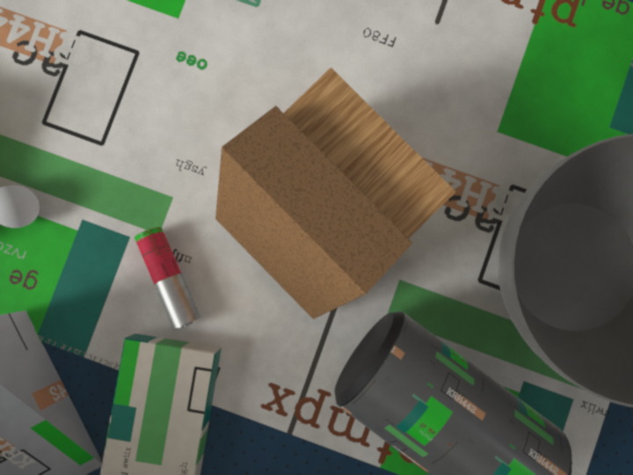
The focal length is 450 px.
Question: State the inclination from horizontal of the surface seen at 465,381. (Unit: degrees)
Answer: about 44 deg

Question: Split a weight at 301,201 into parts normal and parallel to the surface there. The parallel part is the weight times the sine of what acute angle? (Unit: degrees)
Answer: about 20 deg

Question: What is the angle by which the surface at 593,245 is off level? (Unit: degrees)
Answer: about 0 deg

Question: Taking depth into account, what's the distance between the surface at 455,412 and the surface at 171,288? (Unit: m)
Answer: about 0.181 metres

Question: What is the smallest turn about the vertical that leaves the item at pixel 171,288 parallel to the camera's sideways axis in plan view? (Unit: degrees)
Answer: about 66 deg

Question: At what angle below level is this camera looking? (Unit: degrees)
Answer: about 87 deg

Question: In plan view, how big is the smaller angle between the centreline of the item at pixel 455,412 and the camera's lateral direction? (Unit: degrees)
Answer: about 37 deg

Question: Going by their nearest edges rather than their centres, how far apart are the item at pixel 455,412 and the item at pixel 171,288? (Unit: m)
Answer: about 0.096 metres

